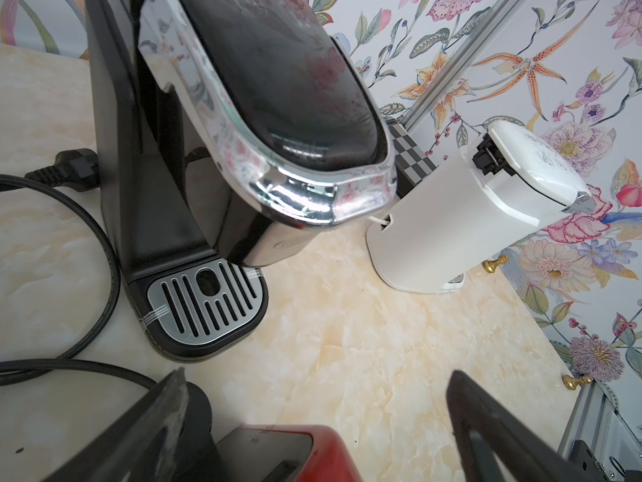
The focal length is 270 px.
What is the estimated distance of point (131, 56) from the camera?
4.74 inches

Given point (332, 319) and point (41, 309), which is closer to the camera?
point (41, 309)

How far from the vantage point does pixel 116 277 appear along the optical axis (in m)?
0.238

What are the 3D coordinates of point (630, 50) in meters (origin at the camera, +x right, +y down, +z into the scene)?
(0.577, -0.332, 0.499)

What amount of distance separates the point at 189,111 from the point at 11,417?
0.236 m

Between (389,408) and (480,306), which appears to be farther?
(480,306)

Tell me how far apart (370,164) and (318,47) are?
0.060m

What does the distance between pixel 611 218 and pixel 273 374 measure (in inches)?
28.08

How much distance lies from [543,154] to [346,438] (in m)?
0.350

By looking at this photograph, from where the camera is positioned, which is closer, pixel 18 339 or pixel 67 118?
pixel 18 339

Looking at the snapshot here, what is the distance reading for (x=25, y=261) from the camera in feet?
0.727

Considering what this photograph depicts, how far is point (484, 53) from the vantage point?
675 millimetres

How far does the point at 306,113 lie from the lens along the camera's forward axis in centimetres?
10.2

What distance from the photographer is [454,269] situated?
39.0cm

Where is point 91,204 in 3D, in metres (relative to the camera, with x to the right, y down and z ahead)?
(-0.230, -0.034, 0.268)

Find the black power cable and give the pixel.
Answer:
[115,279]

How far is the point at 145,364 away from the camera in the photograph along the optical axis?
0.749ft

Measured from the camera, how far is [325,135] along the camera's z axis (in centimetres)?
10.3
